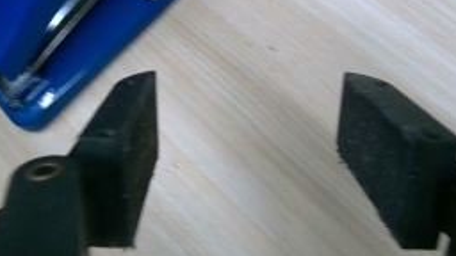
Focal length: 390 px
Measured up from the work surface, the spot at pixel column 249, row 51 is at 0 millimeters.
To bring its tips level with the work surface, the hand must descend 52 millimeters.
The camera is 162 millimeters above the work surface.
